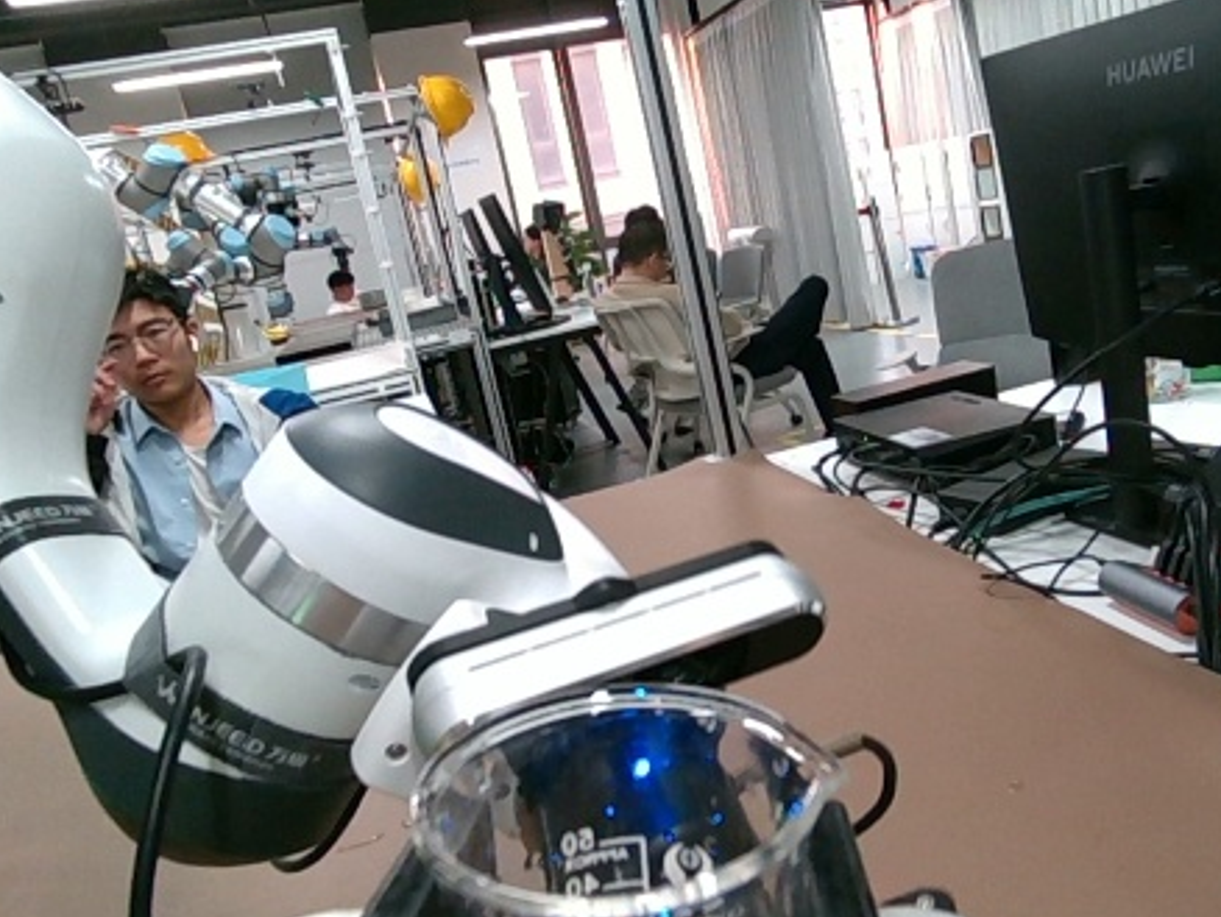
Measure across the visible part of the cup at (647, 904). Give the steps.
Real size ≈ 4.5 cm
Edges: (450, 904), (818, 904)
Size in pixels = 818 − 450 = 368 px
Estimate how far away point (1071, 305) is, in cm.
111.7
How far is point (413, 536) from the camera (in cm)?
31.9
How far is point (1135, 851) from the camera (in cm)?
54.6
